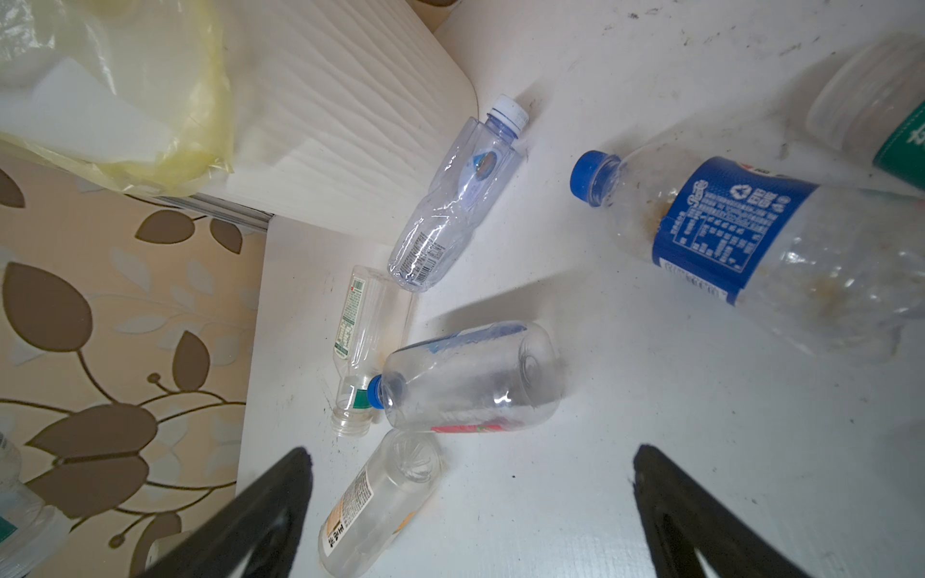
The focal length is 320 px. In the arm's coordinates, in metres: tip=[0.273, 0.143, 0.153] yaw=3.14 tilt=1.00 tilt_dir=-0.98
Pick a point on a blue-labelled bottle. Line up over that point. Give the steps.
Blue-labelled bottle: at (741, 235)
Spot straight below the gripper: (626, 431)
Error right in the image ≈ 0.073 m
Error up in the image ≈ 0.079 m
Image right, in the arm's axes = (cos(yaw), sin(yaw)) = (cos(3.14), sin(3.14)) = (-1.000, 0.002)
Image up, in the arm's axes = (-sin(yaw), cos(yaw)) = (-0.002, -1.000)
Move = error right * image right + error up * image up = 0.073 * (-1.000, 0.002) + 0.079 * (-0.002, -1.000) = (-0.073, -0.079) m
Goal = tip + move = (0.273, 0.143) + (-0.073, -0.079) = (0.200, 0.064) m
Distance to move = sqrt((-0.073)^2 + (-0.079)^2) = 0.108 m
Lined up before the move (within 0.02 m)? 0.108 >= 0.02, so no
